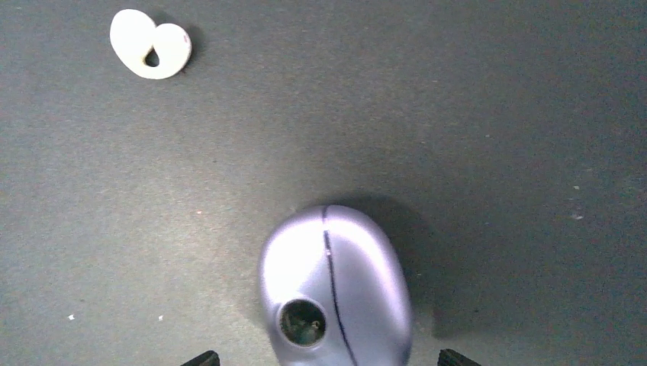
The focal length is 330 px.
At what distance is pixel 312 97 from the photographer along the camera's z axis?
124 millimetres

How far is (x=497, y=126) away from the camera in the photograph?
0.12 meters

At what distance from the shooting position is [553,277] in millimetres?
114

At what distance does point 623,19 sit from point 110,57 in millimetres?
189

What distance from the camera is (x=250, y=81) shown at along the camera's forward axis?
0.416 ft

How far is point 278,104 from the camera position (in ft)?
0.41

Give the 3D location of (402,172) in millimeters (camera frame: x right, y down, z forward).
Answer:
(30, -4, 120)

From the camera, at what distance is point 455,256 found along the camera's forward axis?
0.387ft

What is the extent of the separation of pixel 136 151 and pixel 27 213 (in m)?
0.06

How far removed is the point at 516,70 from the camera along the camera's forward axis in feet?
0.37

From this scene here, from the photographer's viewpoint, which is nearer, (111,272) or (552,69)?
(552,69)

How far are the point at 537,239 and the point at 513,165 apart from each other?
0.089ft

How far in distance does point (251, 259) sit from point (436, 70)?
98 millimetres

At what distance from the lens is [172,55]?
0.12 metres

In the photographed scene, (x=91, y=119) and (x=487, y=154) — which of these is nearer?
(x=487, y=154)

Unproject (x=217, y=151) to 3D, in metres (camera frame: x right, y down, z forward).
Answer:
(-0.040, -0.013, 0.130)

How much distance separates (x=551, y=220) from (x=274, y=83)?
0.363ft

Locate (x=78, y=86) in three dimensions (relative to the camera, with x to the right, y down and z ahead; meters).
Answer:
(-0.102, -0.041, 0.138)

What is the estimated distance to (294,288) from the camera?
9.7cm

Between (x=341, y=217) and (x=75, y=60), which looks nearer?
(x=341, y=217)

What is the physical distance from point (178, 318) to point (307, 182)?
0.254 ft
